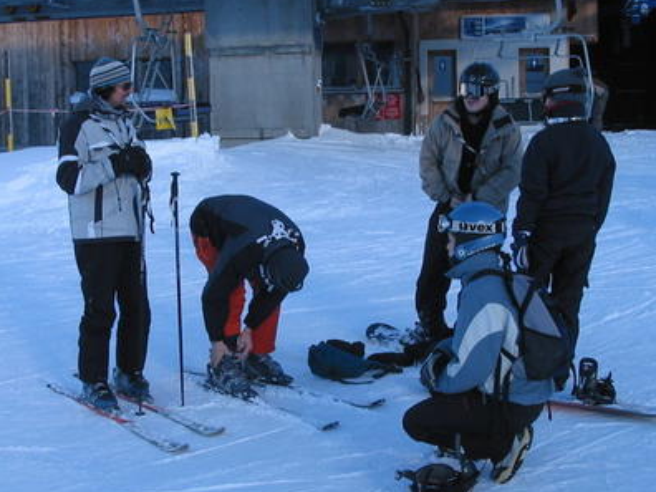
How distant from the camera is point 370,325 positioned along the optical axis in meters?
6.73

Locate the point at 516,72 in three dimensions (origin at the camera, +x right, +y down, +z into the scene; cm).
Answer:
(388, -360, 2055)

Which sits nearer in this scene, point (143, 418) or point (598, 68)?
point (143, 418)

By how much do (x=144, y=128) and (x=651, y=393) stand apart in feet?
57.0

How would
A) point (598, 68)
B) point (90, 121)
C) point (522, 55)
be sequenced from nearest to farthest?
point (90, 121)
point (522, 55)
point (598, 68)

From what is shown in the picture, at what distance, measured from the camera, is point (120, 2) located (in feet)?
55.9

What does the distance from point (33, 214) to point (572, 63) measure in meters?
13.5

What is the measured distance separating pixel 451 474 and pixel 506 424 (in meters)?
0.29

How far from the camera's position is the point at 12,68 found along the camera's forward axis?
22.8 metres

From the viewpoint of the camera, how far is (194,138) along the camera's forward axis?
1427cm

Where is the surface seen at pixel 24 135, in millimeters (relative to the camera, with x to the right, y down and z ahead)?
(-7252, -2644, 23329)

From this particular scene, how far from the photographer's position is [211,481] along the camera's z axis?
409 cm

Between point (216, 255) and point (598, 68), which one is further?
point (598, 68)

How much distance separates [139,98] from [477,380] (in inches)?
552

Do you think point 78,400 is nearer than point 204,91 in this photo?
Yes

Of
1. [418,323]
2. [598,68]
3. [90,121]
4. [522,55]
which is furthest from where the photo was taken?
[598,68]

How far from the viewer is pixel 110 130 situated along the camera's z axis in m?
4.94

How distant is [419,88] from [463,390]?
1747 centimetres

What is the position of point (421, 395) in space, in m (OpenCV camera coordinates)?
(0.49, 0.78, 5.27)

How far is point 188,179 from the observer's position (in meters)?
12.4

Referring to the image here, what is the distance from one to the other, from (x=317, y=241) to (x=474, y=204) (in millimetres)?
5925

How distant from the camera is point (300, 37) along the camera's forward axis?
15.4 m

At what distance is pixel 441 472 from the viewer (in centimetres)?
370
